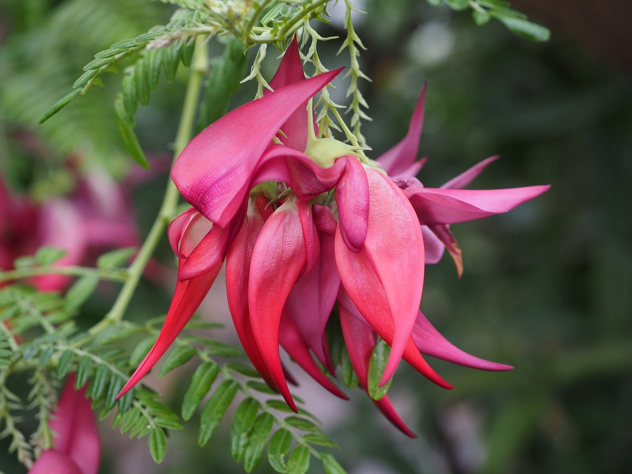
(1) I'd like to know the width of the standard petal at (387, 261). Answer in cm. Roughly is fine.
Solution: ~2 cm
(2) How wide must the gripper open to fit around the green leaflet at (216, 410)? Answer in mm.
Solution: ~5 mm
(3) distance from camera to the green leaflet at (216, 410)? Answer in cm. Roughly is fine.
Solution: ~26 cm
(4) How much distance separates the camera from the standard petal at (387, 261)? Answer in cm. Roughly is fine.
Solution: ~21 cm
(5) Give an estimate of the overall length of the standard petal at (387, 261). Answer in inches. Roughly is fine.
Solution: ~2 in
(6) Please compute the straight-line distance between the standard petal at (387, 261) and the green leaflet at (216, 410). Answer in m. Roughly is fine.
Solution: ~0.08 m
